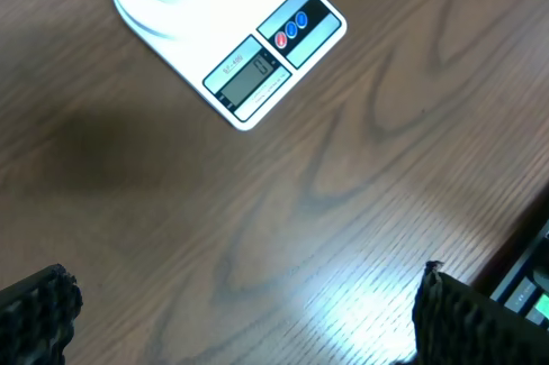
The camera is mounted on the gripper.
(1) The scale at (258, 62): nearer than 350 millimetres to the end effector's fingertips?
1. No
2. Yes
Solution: 2
